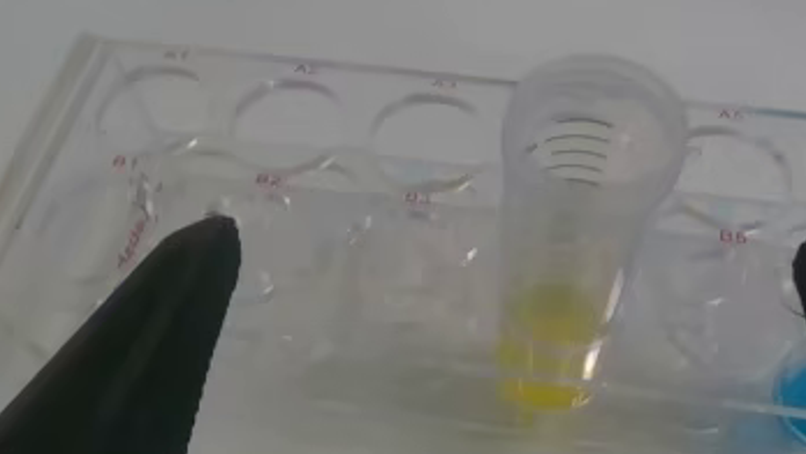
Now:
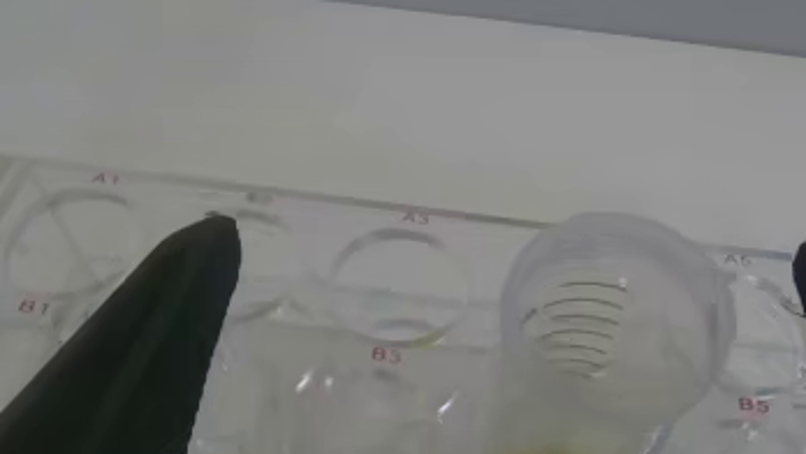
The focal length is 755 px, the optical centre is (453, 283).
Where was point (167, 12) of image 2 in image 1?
out of view
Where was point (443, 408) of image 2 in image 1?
[469, 255]
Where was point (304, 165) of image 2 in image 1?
[351, 43]
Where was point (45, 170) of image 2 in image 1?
[122, 49]
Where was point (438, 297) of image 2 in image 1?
[471, 160]
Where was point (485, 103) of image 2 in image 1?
out of view
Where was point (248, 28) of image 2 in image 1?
out of view
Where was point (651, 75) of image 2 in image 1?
out of view
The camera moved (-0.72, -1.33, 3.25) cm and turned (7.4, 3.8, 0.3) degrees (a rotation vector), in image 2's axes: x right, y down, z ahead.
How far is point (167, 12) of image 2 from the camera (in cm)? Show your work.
Same point in image 1: out of view, so can't triangulate
Estimated depth ≈ 32.5 cm
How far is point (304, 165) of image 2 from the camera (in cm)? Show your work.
Same point in image 1: (351, 43)
Lens distortion: small
Without the rotation = (351, 43) rotated by (-7.4, -3.8, -0.3) degrees = (303, 145)
Shift in y = 145 − 165 = -20 px
Pixels from centre = 145 − 283 = -138 px
Depth = (focal length × move down − pixels from centre × move ahead) ÷ shift = (755 × (-1.33) − (-138) × 3.25) ÷ (-20) = (-1004.15 − (-448.5)) ÷ (-20) = -555.65 ÷ (-20) = 27.8 cm
